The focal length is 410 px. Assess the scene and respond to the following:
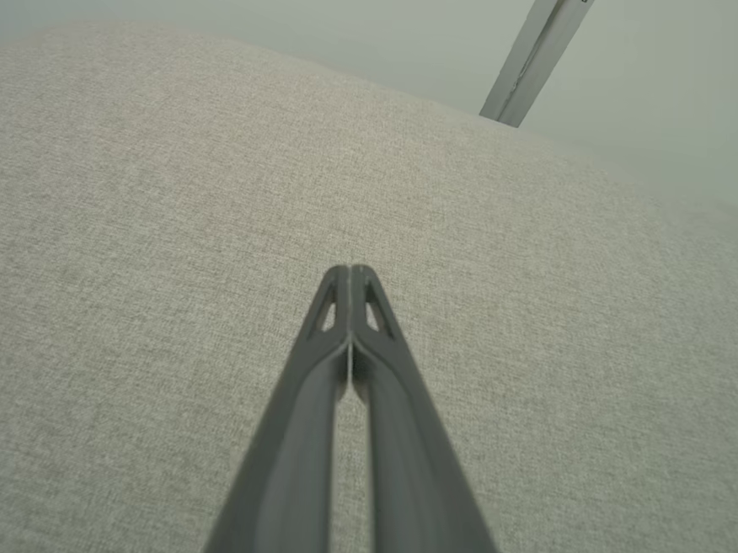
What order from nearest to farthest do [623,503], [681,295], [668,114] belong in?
[623,503], [681,295], [668,114]

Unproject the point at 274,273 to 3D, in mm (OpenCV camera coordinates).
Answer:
(-45, -2, 195)

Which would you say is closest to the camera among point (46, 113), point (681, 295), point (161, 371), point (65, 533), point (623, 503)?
point (65, 533)

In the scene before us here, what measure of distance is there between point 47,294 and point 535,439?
0.21m

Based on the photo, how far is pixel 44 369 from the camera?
14.0cm

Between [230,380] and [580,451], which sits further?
[580,451]

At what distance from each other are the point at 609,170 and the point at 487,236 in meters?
0.23

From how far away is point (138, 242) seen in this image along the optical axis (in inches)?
7.22

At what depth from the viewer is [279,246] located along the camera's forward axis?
20.6 cm

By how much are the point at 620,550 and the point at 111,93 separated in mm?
372

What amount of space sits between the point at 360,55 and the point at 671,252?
54.8 centimetres

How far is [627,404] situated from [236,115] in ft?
0.95

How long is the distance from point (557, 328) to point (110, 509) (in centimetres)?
21.4

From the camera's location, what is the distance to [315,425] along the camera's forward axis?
0.07 metres

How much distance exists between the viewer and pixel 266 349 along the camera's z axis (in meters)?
0.17

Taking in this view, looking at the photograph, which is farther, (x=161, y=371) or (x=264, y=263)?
(x=264, y=263)

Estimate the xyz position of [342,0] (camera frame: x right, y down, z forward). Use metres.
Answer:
(-0.039, -0.430, 0.601)

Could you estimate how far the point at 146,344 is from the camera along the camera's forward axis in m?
0.16

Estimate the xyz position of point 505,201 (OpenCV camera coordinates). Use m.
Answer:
(0.098, -0.054, 0.295)

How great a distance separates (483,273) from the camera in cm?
23.7

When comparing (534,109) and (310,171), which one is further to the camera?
(534,109)

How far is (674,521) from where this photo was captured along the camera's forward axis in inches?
6.97

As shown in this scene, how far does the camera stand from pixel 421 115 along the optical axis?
14.42 inches
